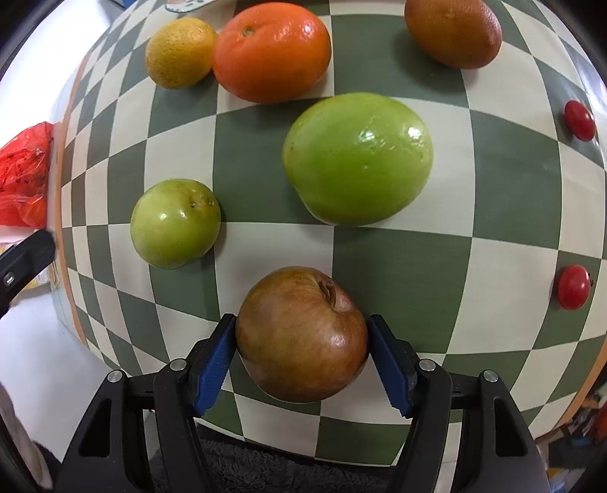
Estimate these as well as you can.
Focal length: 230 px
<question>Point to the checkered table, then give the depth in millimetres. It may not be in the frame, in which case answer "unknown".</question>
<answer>(x=402, y=266), 124 millimetres</answer>
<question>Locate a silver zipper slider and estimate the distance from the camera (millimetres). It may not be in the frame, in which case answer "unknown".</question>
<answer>unknown</answer>
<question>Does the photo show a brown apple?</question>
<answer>yep</answer>
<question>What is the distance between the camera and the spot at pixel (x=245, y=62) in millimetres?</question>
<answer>75</answer>
